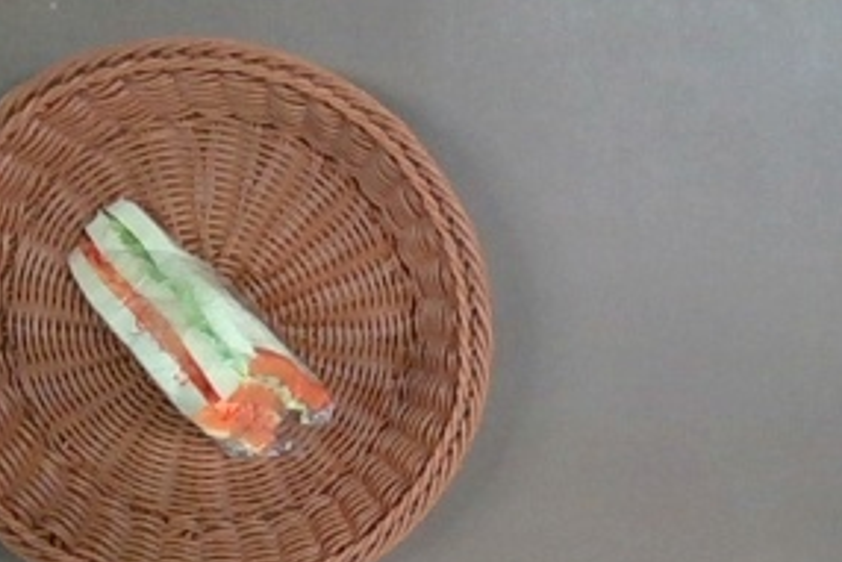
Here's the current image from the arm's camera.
Give me a length estimate for the sandwich. [m]

0.154 m

I'm curious how wide the sandwich is. [m]

0.055 m

Could you figure out which of the sandwich and the basket is farther away?

the basket

